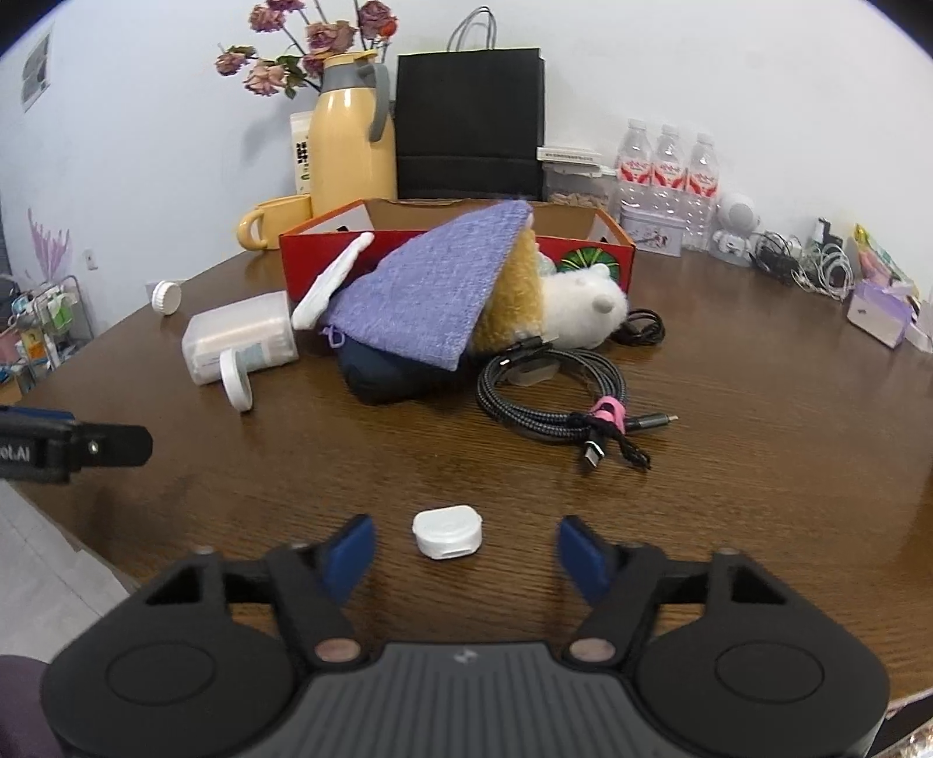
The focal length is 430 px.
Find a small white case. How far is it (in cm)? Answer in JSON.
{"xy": [448, 532], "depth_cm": 16.6}
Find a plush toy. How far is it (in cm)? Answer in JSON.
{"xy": [572, 301], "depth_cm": 27.0}
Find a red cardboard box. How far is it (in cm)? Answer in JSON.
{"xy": [607, 245], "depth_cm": 33.0}
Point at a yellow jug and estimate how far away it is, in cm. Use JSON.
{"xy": [350, 140], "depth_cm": 52.3}
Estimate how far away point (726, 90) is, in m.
0.507
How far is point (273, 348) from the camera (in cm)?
28.3
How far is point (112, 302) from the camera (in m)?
1.195
